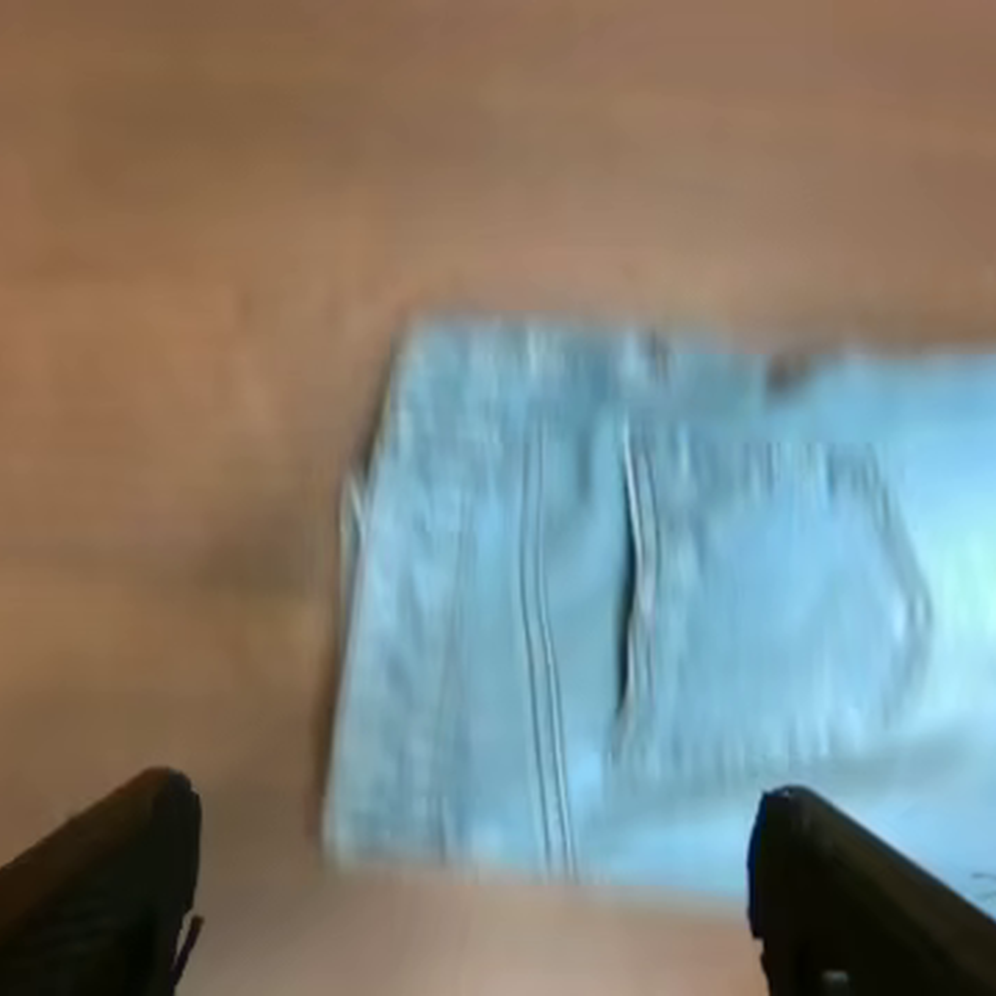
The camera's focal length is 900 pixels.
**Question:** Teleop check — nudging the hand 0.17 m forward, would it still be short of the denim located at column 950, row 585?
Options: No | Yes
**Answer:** Yes

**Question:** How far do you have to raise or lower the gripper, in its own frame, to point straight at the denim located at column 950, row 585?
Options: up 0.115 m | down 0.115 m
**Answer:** down 0.115 m

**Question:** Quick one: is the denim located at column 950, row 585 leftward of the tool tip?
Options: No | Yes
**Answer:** No

